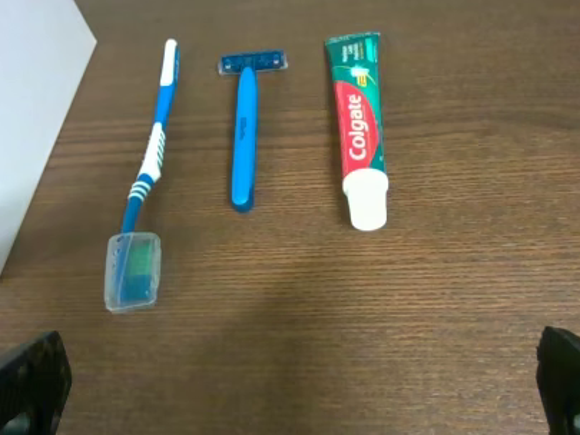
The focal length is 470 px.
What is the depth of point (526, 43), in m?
0.285
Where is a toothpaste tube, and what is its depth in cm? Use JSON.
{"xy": [350, 50], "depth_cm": 28.3}
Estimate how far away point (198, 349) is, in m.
0.202
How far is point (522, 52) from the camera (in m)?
0.282
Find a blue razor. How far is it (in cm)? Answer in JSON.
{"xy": [245, 65], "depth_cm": 29.9}
